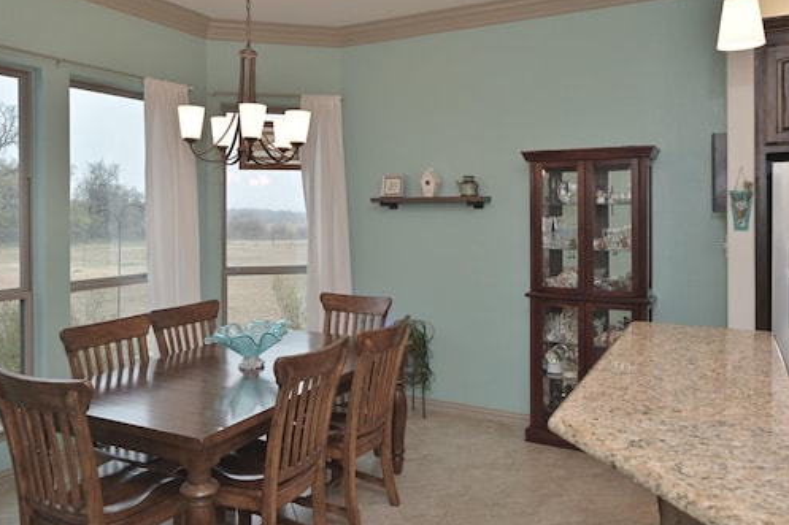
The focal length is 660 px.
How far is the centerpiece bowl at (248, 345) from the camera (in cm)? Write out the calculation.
Edge pixels: (207, 337), (284, 337)
Actual size ≈ 35.3 cm
Size in the image = 284 - 207 = 77 px
Distance = focal length × actual size / size in the image = 660 × 35.3 / 77 = 302.6 cm
